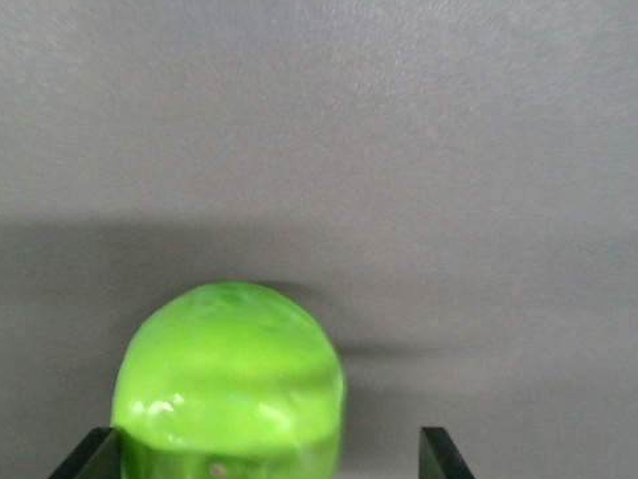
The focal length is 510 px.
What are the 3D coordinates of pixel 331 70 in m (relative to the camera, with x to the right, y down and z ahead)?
(0.004, -0.059, 0.184)

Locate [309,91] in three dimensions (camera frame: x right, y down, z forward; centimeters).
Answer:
(-0.4, -5.2, 18.4)

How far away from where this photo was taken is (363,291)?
0.201 meters

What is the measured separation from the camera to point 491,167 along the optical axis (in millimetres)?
195

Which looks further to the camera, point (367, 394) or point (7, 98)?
point (367, 394)

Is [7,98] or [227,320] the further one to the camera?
[7,98]

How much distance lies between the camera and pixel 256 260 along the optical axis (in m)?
0.195

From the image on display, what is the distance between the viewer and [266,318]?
150 mm

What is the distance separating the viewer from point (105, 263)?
0.190 meters

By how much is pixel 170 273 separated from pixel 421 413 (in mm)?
118

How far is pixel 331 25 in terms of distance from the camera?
0.181m

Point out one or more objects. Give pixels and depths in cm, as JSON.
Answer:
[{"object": "apple", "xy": [230, 402], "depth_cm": 13.2}]

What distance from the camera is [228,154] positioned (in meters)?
0.186

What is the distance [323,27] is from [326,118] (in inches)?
1.20

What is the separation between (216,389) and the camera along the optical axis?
0.133 metres

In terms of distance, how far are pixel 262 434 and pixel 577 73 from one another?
0.541 ft

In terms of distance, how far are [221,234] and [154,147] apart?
0.130 ft

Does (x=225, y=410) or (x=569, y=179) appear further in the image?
(x=569, y=179)
